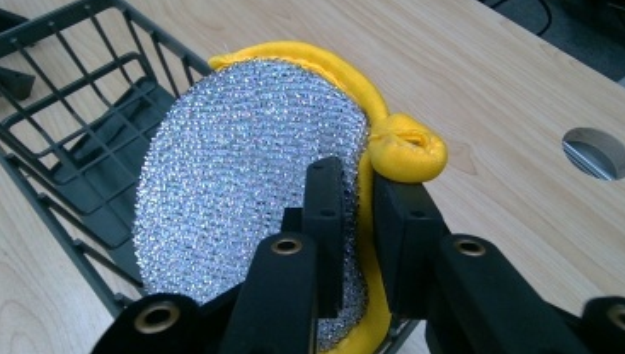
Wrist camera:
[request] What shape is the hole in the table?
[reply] Round
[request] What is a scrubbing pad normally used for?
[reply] It is used for scrubbing dirt off dishes and other surfaces.
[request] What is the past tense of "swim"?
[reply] The past tense of "swim" is "swam".
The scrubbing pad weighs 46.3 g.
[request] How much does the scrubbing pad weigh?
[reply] The scrubbing pad weighs 46.3 g.
[request] Let me know the depth of pixel (x=91, y=34). Use centimeters.
[reply] roughly 35.4 cm
[request] How far back from the lens is the round scrubber at (x=247, y=184) (centimeters)?
[reply] roughly 10.3 cm
[request] Quick one: pixel (x=114, y=19) or pixel (x=213, y=327), which is farther out from the camera?
[reply] pixel (x=114, y=19)
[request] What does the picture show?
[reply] A black robot gripper holds a sparkly silver scrubbing pad with yellow edging over a dark wire basket on a light wooden table.
